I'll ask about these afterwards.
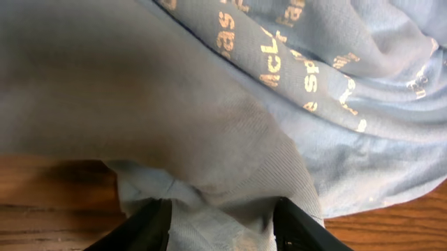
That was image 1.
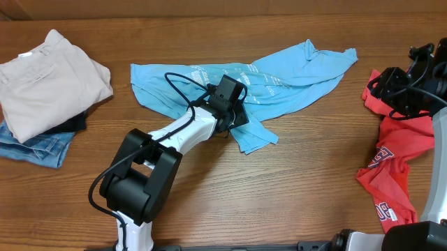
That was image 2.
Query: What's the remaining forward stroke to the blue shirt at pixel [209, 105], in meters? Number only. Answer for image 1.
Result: 0.008
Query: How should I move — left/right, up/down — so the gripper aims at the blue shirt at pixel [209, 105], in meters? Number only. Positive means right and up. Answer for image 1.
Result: -0.005, +0.042
